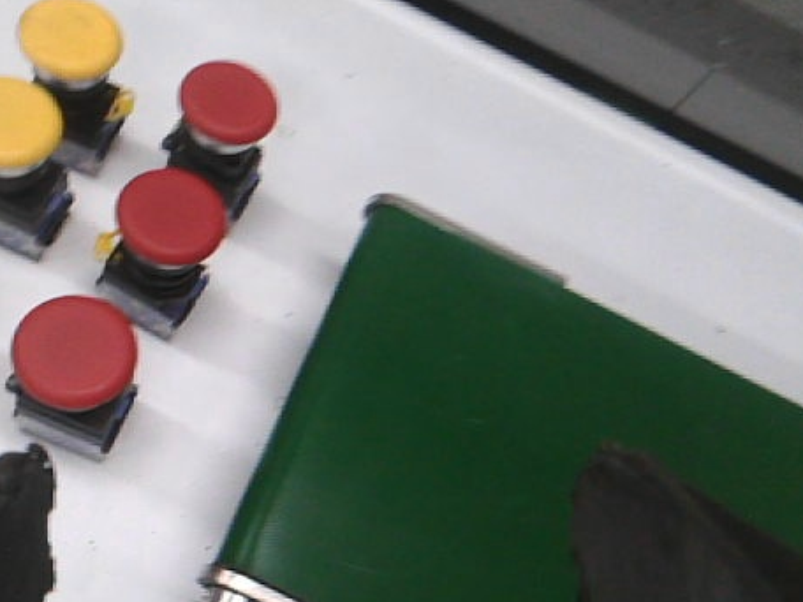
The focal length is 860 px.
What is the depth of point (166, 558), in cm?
32.1
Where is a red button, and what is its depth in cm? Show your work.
Position in the image: (76, 344)
Edge pixels: (13, 353), (136, 353)
Apparent size = 136 − 13 = 123 px
Real size ≈ 3.6 cm
Depth = focal length × real size ÷ apparent size = 860 × 3.6 ÷ 123 = 25.2 cm
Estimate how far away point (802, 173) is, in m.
0.477
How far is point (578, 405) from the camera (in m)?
0.314
